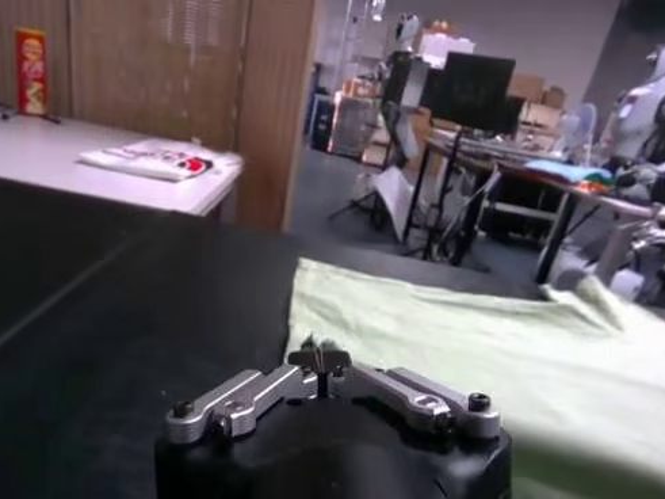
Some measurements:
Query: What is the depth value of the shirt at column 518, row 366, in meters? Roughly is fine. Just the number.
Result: 0.42
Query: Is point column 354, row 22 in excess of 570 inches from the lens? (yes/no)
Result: no
